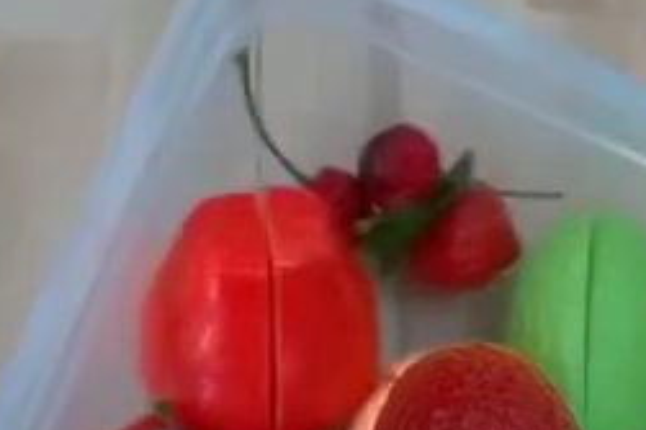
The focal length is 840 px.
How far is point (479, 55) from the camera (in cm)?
19.4
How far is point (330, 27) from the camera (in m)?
0.258
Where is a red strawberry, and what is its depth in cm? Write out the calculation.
Position in the image: (467, 251)
Edges: (431, 287), (505, 208)
Span in the image = sqrt((505 - 431)^2 + (287 - 208)^2) = 108 px
Actual span: about 3.0 cm
Depth = focal length * actual span / span in the image = 840 * 3.0 / 108 = 23.3 cm
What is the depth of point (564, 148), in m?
0.269
